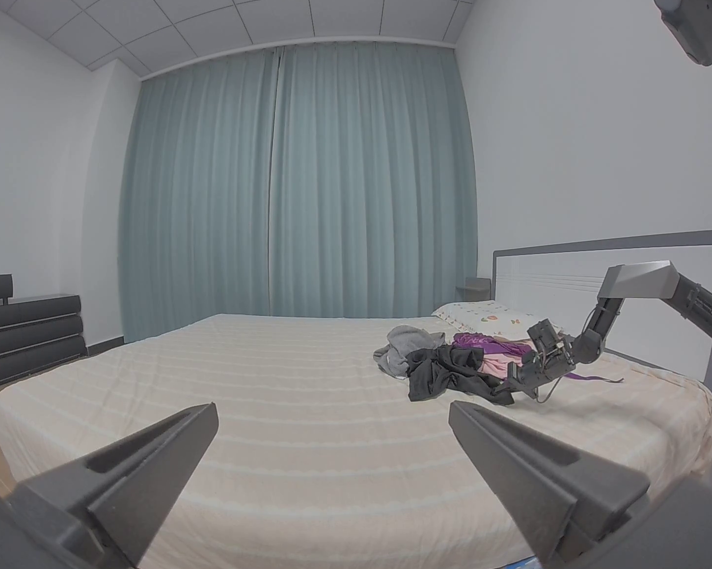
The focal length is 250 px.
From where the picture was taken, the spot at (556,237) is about 1.10 m away.
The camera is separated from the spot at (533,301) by 1.26 m.
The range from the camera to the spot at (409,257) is 1.98 m.
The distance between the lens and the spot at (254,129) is 1.85 m.
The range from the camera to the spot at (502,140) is 1.49 m.
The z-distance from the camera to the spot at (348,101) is 1.88 m.
